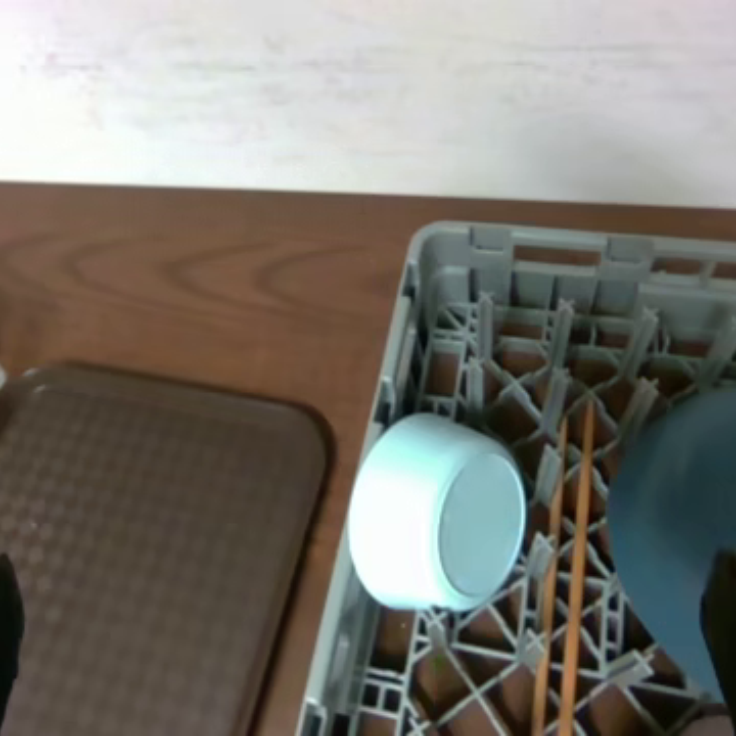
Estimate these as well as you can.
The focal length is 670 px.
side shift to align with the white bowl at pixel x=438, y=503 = 0.037 m to the right.
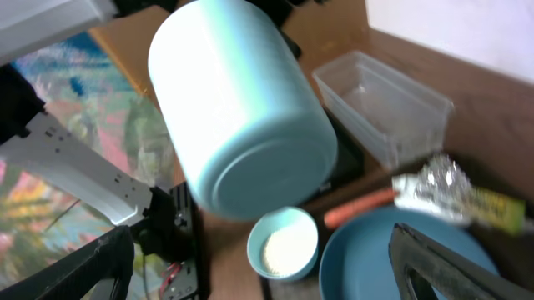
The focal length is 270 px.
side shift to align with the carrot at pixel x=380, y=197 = 0.194 m to the right.
